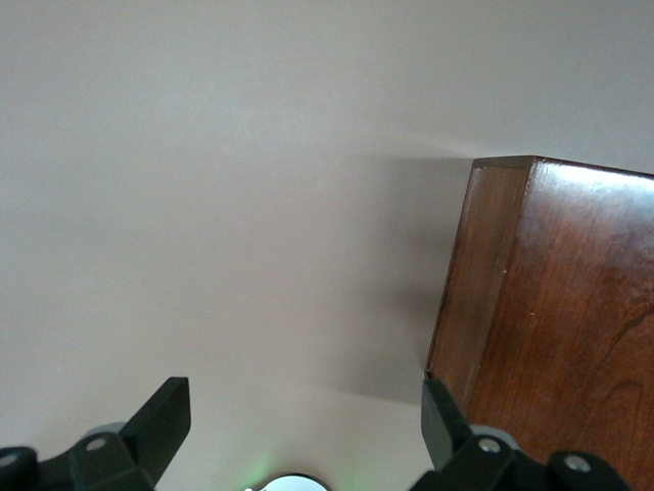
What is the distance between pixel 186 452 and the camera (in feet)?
2.341

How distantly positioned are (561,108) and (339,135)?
31.2cm

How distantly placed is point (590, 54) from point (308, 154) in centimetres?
40.8

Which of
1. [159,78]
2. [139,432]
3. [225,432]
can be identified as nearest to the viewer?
[139,432]

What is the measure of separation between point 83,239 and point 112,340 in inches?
7.01

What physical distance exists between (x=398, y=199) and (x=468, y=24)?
25.6cm

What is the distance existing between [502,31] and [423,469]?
0.695m

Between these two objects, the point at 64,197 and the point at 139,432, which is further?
the point at 64,197

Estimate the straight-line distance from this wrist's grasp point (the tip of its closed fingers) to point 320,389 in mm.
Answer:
530

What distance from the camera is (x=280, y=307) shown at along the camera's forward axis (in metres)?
0.642

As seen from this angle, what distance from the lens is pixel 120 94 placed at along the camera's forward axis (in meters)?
0.594

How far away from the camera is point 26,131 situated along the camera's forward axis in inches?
24.27

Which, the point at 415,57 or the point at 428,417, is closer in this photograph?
the point at 428,417

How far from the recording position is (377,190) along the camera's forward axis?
23.29 inches

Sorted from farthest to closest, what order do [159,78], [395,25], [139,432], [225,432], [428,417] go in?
[225,432], [159,78], [395,25], [428,417], [139,432]

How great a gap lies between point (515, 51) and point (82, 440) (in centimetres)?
62.7

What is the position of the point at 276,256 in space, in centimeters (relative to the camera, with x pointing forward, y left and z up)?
(62.5, 8.5, -1.0)

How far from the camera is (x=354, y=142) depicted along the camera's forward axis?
0.580 meters

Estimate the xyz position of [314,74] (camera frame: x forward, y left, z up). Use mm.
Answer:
(565, 23, 252)

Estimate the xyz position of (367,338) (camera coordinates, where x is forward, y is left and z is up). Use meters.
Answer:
(0.640, -0.060, -0.142)

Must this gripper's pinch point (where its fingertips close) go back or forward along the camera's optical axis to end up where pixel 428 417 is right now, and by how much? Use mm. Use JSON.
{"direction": "back", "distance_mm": 22}

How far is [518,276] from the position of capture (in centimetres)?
38.9

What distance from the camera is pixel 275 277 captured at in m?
0.632

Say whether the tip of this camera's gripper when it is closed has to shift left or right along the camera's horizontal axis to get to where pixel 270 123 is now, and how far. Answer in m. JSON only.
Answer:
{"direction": "left", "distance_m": 0.078}

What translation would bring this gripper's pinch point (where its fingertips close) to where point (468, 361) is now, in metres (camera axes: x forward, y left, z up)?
(0.284, -0.167, -0.064)

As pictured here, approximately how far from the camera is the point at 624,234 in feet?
1.224

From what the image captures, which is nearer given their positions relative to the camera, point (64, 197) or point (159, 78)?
point (159, 78)
